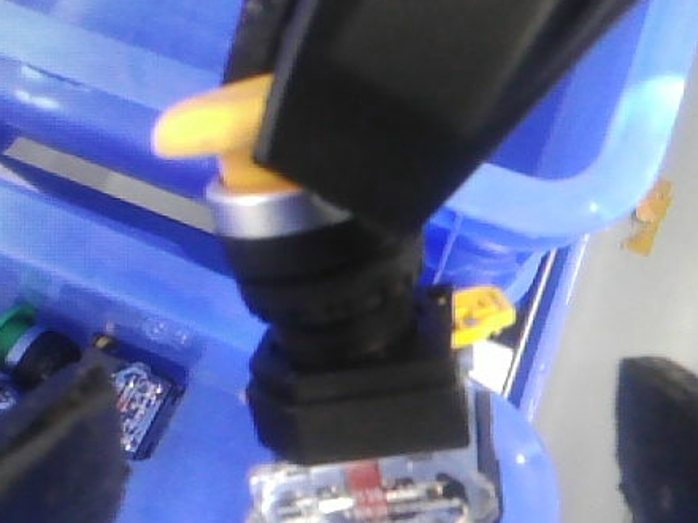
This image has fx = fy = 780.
camera proximity pixel (153, 373) vs the yellow button at (211, 127) ... the yellow button at (211, 127)
pixel (132, 419) vs pixel (295, 512) nearer ... pixel (295, 512)
distance between pixel (153, 373) and pixel (368, 519) ... 199 millimetres
